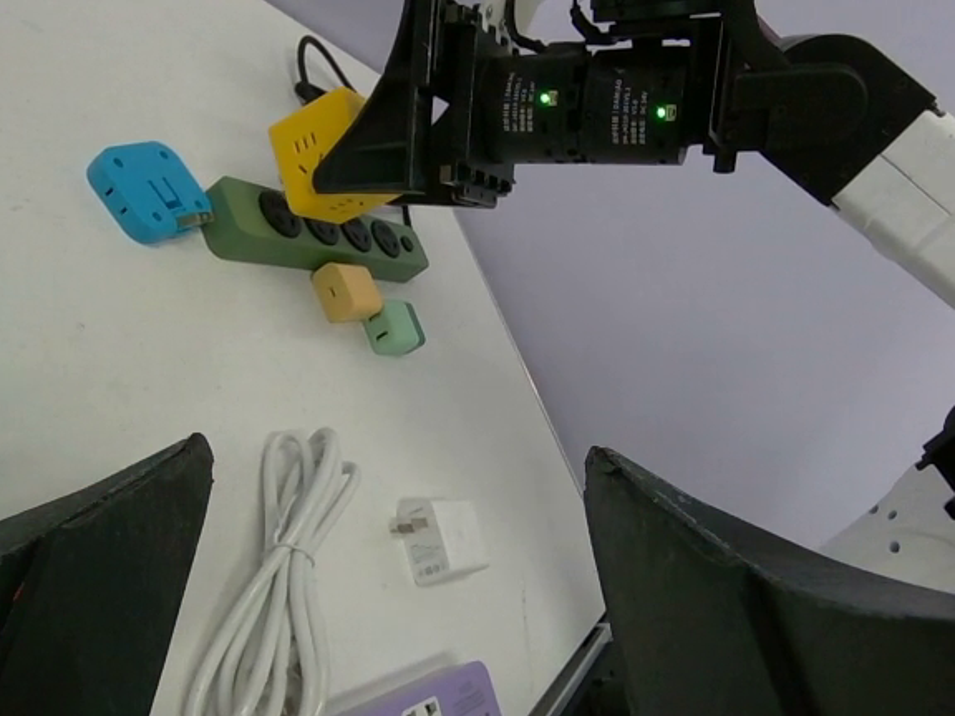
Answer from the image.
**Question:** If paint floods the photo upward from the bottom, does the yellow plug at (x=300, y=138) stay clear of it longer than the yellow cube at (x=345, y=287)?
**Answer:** yes

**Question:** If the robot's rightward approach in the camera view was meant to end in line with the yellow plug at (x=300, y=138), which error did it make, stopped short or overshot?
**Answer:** overshot

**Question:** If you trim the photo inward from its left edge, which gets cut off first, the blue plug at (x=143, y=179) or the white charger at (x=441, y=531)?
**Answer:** the blue plug

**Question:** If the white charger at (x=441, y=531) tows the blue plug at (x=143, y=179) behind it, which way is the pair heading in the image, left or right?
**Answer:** right

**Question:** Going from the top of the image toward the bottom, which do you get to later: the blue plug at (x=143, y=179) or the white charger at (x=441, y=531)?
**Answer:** the white charger

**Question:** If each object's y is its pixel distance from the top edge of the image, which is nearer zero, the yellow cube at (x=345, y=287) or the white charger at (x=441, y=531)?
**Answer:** the yellow cube

